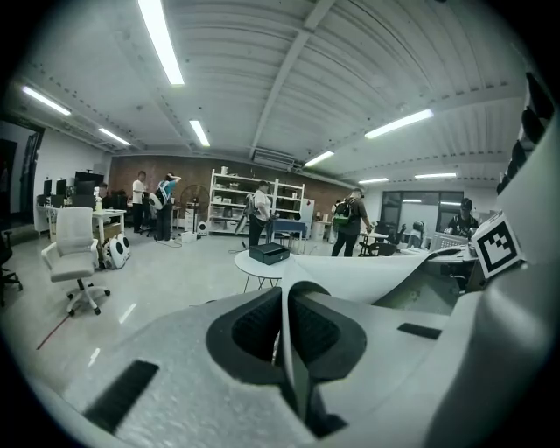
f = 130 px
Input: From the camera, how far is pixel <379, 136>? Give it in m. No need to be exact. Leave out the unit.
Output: 2.1
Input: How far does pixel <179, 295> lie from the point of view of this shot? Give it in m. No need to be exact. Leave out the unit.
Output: 1.2
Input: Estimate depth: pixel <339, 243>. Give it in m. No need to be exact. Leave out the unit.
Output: 2.6
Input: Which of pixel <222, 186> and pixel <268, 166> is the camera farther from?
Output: pixel <268, 166>
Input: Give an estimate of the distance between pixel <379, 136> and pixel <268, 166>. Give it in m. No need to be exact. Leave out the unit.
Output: 3.5
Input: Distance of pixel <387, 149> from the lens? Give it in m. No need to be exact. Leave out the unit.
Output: 2.5
